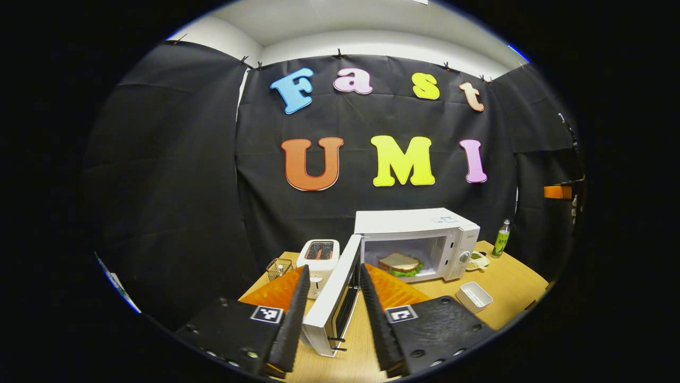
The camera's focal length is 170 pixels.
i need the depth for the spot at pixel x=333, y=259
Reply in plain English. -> The spot at pixel x=333, y=259 sits about 0.457 meters away.
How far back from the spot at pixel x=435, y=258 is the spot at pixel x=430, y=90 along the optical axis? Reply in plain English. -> 0.251 meters, approximately.
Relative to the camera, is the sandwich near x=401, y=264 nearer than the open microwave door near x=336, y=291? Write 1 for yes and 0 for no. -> 0
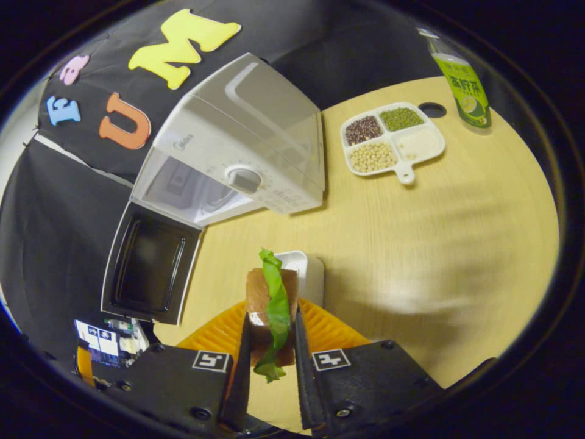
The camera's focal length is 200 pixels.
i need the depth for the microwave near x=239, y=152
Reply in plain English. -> The microwave near x=239, y=152 sits about 0.182 meters away.
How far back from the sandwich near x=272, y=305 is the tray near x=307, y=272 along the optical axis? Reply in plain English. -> 0.099 meters, approximately.
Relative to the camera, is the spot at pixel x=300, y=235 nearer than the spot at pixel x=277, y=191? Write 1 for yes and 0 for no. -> 0
